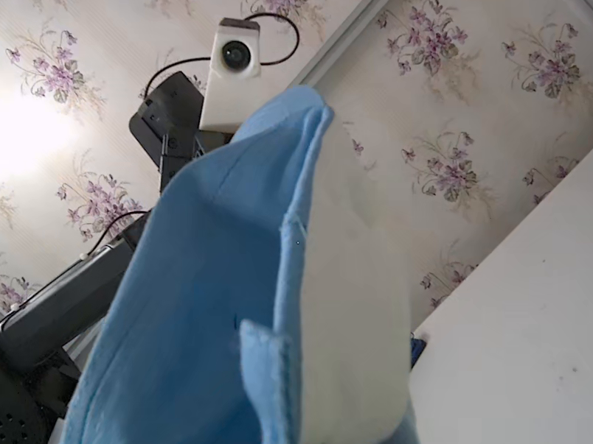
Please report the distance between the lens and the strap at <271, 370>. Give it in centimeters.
Around 9.0 centimeters.
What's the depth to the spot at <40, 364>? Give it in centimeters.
Around 52.3 centimeters.
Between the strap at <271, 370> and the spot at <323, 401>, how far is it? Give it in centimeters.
Best guess: 1.5 centimeters.
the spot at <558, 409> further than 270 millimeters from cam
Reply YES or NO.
YES
